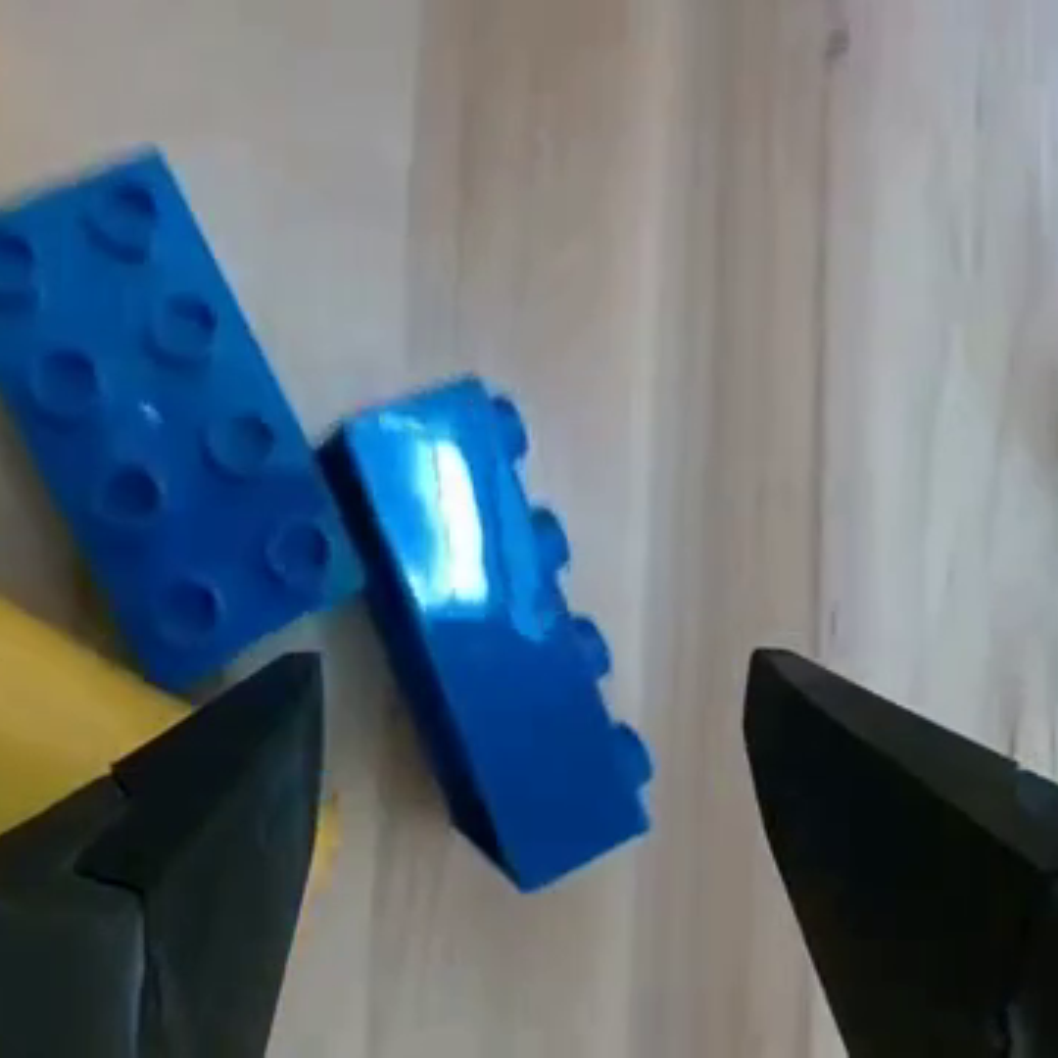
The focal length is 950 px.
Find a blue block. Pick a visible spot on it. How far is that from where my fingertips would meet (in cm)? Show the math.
Where the fingertips would meet: pixel (536, 695), depth ≈ 10.9 cm
Blue block: pixel (77, 274), depth ≈ 12.1 cm
Ahead = object depth - fingertip depth = 12.1 - 10.9 = 1.2 cm
Right of the fingertips ≈ -5.7 cm
Down from the fingertips ≈ -5.1 cm
Total distance = √(ahead² + right² + down²) = √(1.2² + (-5.7)² + (-5.1)²) = 7.7 cm
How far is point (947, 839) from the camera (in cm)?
6.7
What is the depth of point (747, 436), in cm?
16.5
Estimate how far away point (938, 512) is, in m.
0.174
